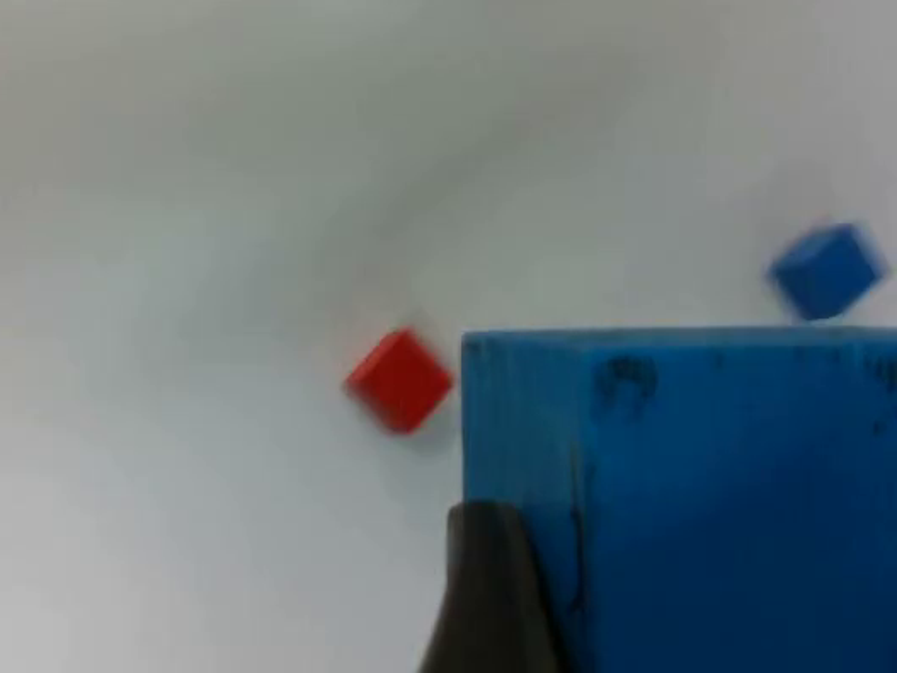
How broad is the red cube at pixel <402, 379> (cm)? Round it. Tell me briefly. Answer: That'd be about 3 centimeters.
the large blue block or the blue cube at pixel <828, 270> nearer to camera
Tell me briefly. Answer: The large blue block is nearer the lens.
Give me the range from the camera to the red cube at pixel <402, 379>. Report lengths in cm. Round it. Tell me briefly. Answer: It's about 39 centimeters away.
